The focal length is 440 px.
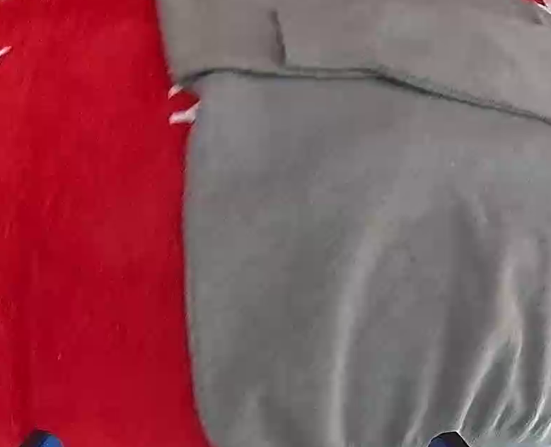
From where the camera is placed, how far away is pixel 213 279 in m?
0.290

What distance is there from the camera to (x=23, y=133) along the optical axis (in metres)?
0.337

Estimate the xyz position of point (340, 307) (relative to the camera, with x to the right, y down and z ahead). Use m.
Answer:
(0.044, 0.055, 0.284)

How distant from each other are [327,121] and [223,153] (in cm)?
8.3

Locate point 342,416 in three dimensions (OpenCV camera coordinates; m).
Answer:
(0.051, 0.138, 0.292)

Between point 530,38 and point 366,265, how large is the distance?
1.124 ft

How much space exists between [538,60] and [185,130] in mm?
364

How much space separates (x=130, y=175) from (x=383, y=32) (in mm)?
255

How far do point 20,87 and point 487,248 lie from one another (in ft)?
1.388

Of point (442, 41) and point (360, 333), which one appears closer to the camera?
point (360, 333)

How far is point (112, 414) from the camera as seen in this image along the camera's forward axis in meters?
0.300

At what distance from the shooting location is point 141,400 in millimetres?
301

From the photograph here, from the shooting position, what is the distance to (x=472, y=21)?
390 millimetres

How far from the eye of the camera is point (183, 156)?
1.061 feet

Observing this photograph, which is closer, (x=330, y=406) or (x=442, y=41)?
(x=330, y=406)

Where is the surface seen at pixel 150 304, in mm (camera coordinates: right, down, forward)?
(-91, 58, 304)

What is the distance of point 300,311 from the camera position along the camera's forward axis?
0.936 ft

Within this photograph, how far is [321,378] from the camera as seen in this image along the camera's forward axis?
28.7 cm

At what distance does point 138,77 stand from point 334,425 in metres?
0.328

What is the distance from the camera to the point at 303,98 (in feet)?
1.090
